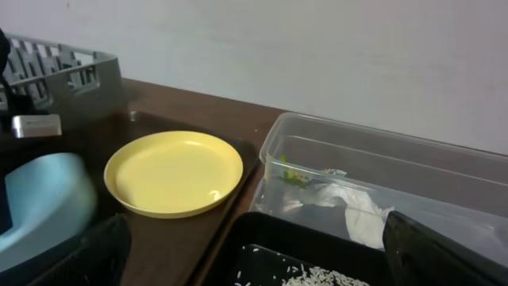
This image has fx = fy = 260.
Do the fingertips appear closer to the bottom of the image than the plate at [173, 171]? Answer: yes
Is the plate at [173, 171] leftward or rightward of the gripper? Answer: left
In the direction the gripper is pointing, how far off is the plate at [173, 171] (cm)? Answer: 25.0
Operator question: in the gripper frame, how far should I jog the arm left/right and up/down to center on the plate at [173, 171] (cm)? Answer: 11.6 to the left / 12.4 down
